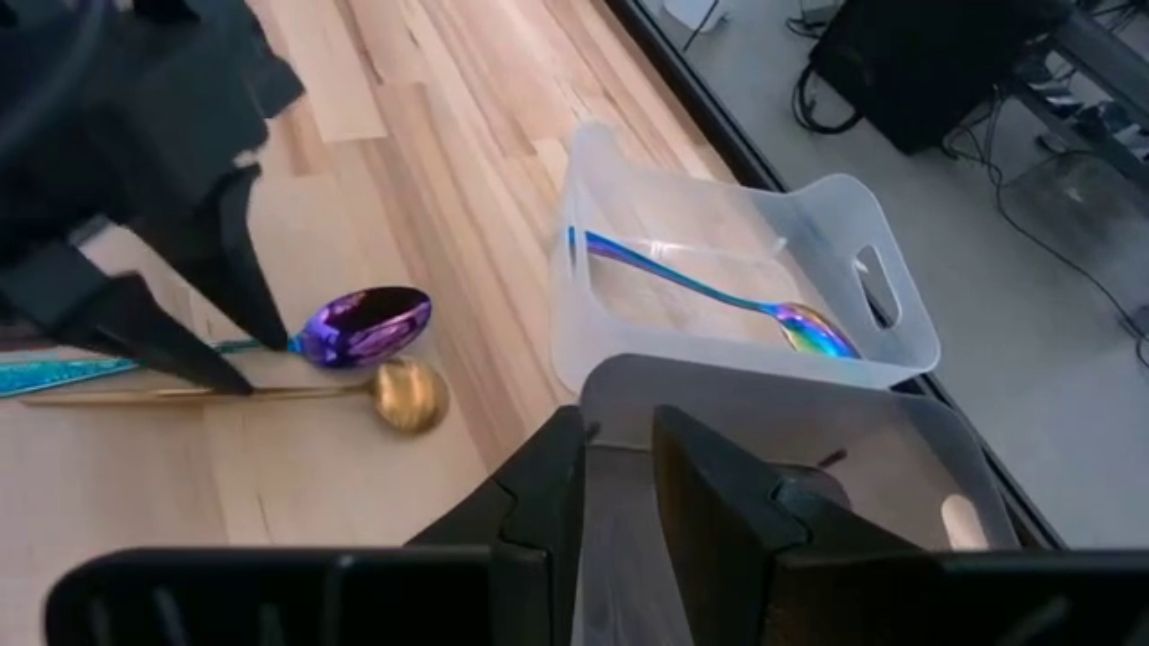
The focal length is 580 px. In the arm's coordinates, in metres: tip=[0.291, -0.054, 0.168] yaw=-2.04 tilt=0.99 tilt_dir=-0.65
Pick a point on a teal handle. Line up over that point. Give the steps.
Teal handle: pixel (65, 370)
Going straight down, the gripper lands at: (485, 597)
Error right in the picture: about -0.193 m
Error up in the picture: about 0.079 m
Picture right, in the arm's axes = (cos(yaw), sin(yaw)) = (cos(-2.04), sin(-2.04)) = (-0.452, -0.892)
Picture up, in the arm's axes = (-sin(yaw), cos(yaw)) = (0.892, -0.452)
Move = error right * picture right + error up * picture up = -0.193 * (-0.452, -0.892) + 0.079 * (0.892, -0.452) = (0.158, 0.136) m
New position = tip + move = (0.291, -0.054) + (0.158, 0.136) = (0.449, 0.082) m
Distance to move = sqrt(0.158^2 + 0.136^2) = 0.208 m
Lined up to begin with (within 0.02 m)? 0.208 >= 0.02, so no
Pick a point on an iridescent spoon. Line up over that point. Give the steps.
Iridescent spoon: pixel (368, 323)
Going straight down, the gripper lands at: (485, 597)
Error right in the picture: about -0.071 m
Error up in the picture: about 0.114 m
Picture right, in the arm's axes = (cos(yaw), sin(yaw)) = (cos(-2.04), sin(-2.04)) = (-0.452, -0.892)
Picture up, in the arm's axes = (-sin(yaw), cos(yaw)) = (0.892, -0.452)
Move = error right * picture right + error up * picture up = -0.071 * (-0.452, -0.892) + 0.114 * (0.892, -0.452) = (0.134, 0.012) m
New position = tip + move = (0.291, -0.054) + (0.134, 0.012) = (0.425, -0.042) m
Distance to move = sqrt(0.134^2 + 0.012^2) = 0.135 m
Lined up to begin with (within 0.02 m)? 0.135 >= 0.02, so no
